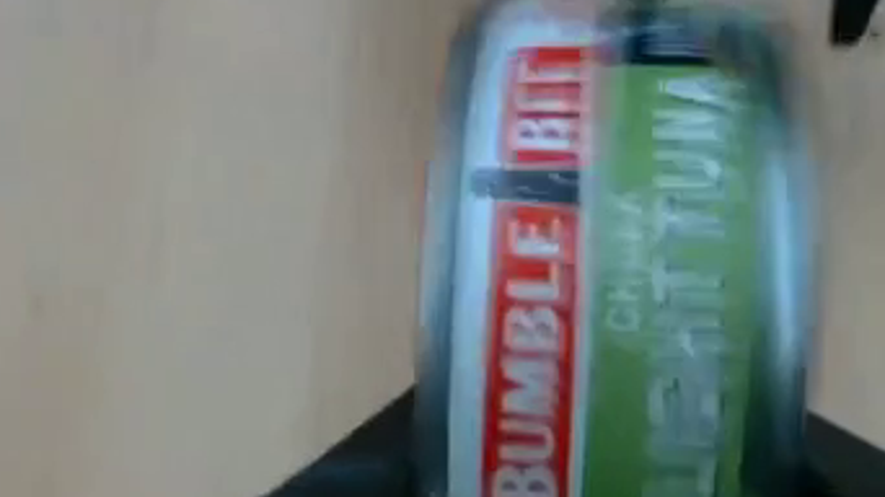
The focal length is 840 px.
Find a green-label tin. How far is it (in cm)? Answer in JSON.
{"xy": [617, 226], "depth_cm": 7.3}
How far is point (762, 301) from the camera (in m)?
0.070
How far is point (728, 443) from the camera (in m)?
0.070
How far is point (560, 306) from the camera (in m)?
0.072
